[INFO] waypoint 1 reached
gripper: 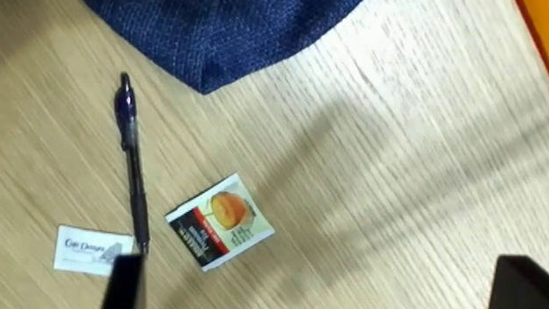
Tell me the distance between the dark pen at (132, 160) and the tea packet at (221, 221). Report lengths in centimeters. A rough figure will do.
8cm
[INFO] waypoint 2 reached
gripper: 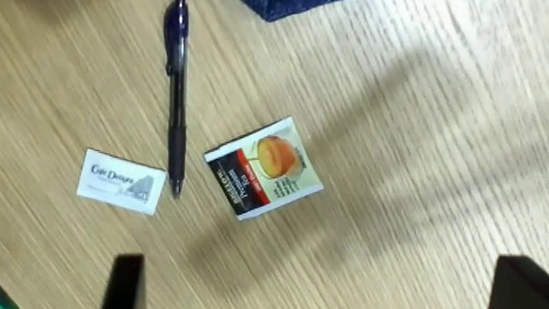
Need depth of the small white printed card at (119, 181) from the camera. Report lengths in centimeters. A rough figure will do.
44cm
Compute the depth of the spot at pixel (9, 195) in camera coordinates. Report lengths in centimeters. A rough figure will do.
45cm
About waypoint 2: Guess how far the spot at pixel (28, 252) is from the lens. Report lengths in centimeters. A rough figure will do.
46cm
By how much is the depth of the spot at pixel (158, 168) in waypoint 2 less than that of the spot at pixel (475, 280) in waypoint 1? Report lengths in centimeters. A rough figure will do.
8cm
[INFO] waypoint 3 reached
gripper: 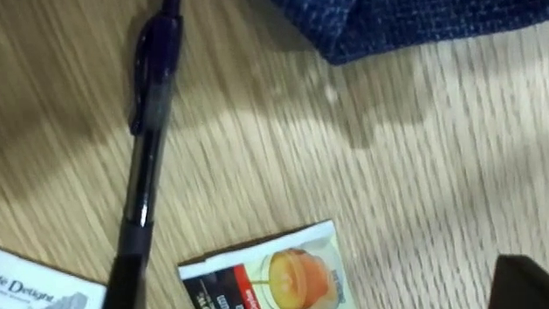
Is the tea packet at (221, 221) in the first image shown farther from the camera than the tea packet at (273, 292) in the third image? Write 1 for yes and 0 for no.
1
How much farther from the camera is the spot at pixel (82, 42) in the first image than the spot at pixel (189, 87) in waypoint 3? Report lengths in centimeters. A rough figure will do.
20cm
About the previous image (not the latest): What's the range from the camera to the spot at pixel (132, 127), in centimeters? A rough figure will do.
43cm
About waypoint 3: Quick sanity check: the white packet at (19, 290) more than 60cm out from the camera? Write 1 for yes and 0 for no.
0
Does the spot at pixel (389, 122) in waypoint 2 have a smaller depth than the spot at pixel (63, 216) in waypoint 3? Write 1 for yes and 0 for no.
0
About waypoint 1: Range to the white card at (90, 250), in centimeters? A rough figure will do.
48cm
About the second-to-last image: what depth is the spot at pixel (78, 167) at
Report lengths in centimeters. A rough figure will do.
44cm
